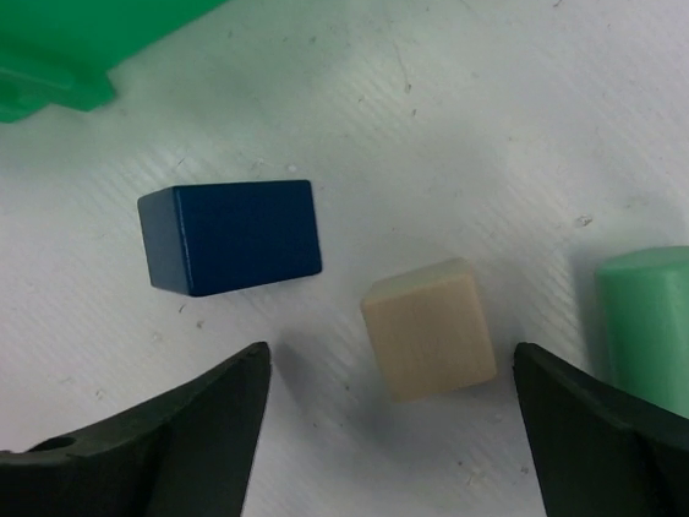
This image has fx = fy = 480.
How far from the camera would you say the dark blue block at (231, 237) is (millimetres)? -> approx. 136mm
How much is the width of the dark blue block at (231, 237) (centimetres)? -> approx. 3.0cm
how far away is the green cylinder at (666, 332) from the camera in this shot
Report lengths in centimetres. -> approx. 12.0cm
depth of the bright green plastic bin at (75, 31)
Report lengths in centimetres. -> approx. 12.4cm
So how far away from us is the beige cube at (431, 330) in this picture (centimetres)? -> approx. 12.4cm
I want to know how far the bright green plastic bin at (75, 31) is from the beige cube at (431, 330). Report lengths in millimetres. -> approx. 121mm
